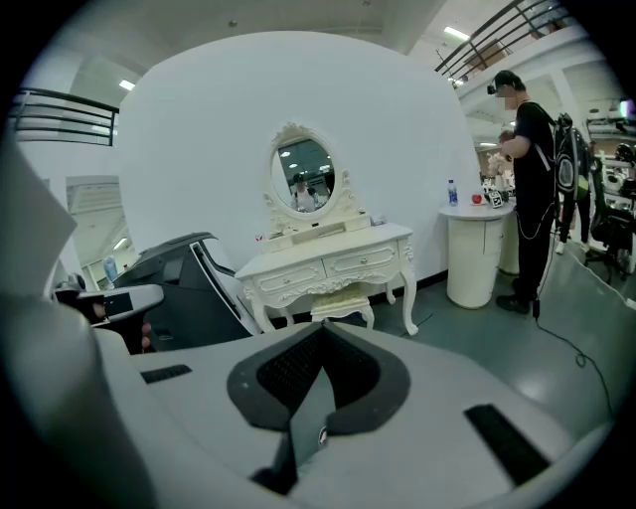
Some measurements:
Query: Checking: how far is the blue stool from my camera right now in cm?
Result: No blue stool in view, so I can't say.
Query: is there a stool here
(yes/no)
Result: yes
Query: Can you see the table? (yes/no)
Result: yes
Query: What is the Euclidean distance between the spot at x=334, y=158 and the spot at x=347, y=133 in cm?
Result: roughly 20.8 cm
